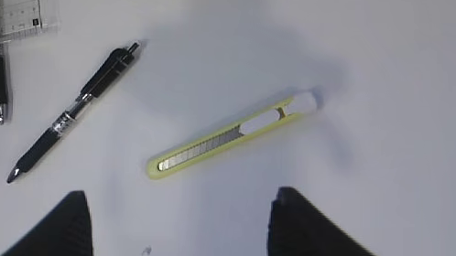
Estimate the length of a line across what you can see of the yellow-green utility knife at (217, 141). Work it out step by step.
Real size ≈ 12.7 cm
Opposite edges: (147, 172), (315, 98)
Size in pixels = √((315 - 147)² + (172 - 98)²) = 184 px
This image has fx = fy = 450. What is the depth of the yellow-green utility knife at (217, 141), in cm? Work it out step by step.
Distance = focal length × real size / size in pixels = 450 × 12.7 / 184 = 31.1 cm
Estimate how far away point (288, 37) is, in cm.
31.1
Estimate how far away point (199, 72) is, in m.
0.326
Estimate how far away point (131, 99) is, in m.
0.338
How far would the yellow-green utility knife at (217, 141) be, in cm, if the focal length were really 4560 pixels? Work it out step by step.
Distance = focal length × real size / size in pixels = 4560 × 12.7 / 184 = 314.7 cm
